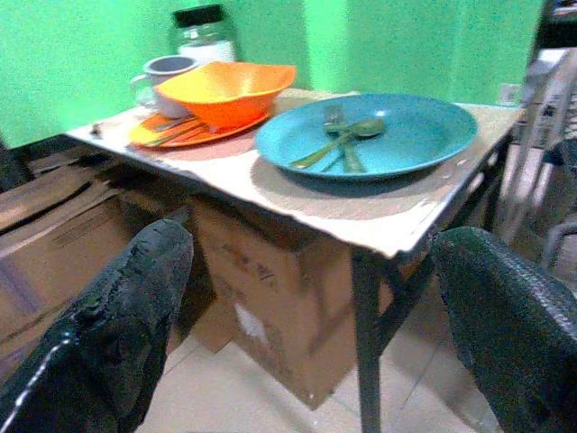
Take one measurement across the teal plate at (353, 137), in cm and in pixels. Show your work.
Physical size ≈ 21.9 cm
Opposite edges: (256, 137), (473, 137)
Size in the image = 473 - 256 = 217 px
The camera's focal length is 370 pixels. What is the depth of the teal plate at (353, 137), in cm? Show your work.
Depth = focal length · physical size / size in the image = 370 · 21.9 / 217 = 37.3 cm
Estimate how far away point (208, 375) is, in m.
0.905
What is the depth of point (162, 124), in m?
0.570
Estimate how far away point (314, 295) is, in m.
0.646
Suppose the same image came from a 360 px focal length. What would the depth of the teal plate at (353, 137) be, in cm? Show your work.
Depth = focal length · physical size / size in the image = 360 · 21.9 / 217 = 36.3 cm
